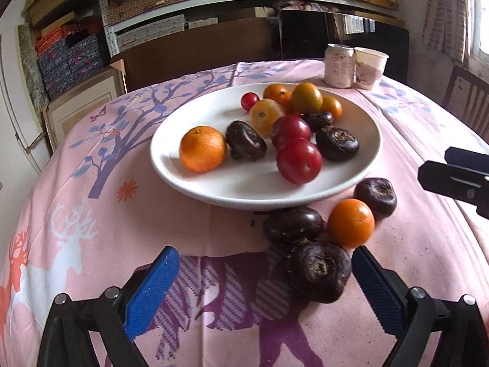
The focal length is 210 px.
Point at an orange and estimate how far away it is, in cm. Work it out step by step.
Location: (203, 150)
Opposite edges: (203, 125), (203, 172)
Apparent size = 172 - 125 = 47 px
Actual size ≈ 4.4 cm
Depth = focal length × actual size / apparent size = 210 × 4.4 / 47 = 19.7 cm
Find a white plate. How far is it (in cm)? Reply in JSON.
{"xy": [243, 184], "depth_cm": 18.9}
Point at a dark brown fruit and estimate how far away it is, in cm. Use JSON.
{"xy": [318, 266], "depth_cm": 12.3}
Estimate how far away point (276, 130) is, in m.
0.201
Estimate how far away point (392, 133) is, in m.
0.255
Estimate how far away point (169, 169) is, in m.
0.186
